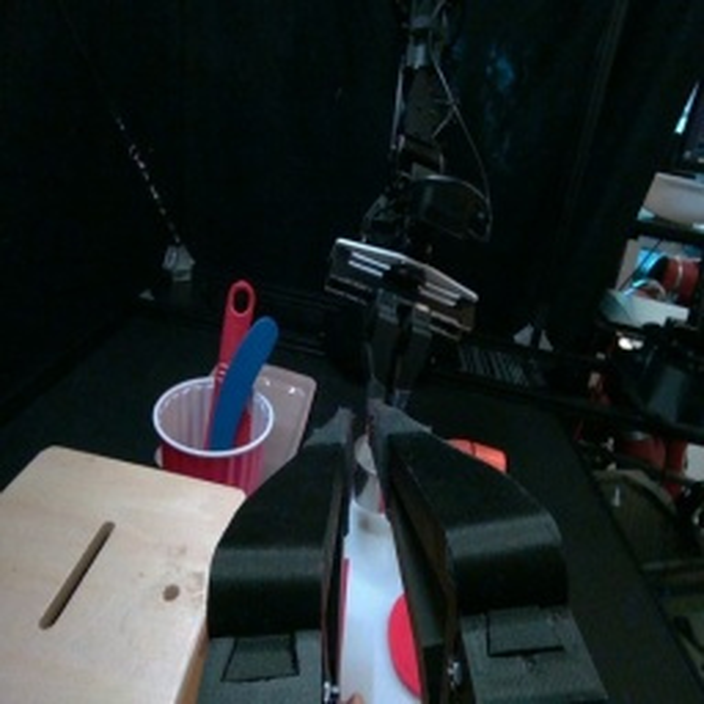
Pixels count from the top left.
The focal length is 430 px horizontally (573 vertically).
### Is it the spot at column 243, row 350 or the spot at column 9, row 554 that's closer to the camera?
the spot at column 9, row 554

### Determine whether the spot at column 479, row 89 is positioned at a distance of less than 200 cm from the camera.
yes

### Work out how far the spot at column 488, row 526 is from the camera's viewpoint.
6.3 cm

### How far does the spot at column 614, row 666 lie from the point of view of this shot?
41.8 cm

### Which is farther from the spot the photo was taken from, the spot at column 614, row 97 or the spot at column 163, row 336?
the spot at column 614, row 97

### Estimate the true distance between the spot at column 488, row 526 and the spot at column 9, row 554.
29.7 cm

### Let me check the distance from the spot at column 614, row 97 to the spot at column 243, row 350.
88.1 cm

